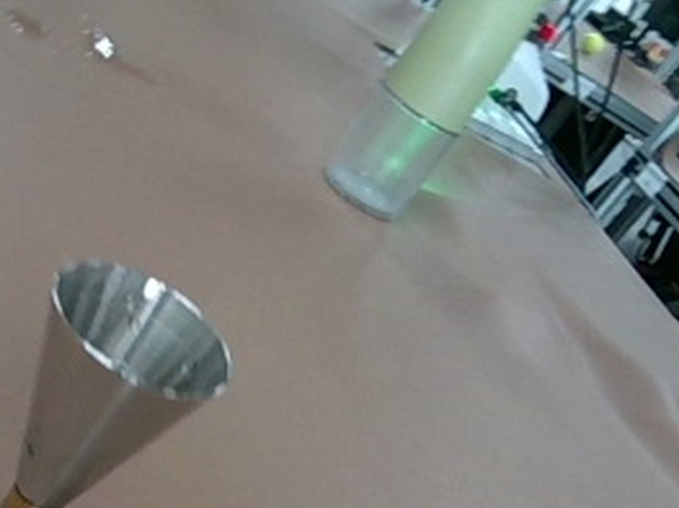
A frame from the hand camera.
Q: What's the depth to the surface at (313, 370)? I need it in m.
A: 0.531 m
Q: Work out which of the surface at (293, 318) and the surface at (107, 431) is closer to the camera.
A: The surface at (107, 431)
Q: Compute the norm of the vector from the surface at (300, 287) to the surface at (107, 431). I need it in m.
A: 0.373 m
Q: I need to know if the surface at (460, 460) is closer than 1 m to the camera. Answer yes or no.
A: Yes
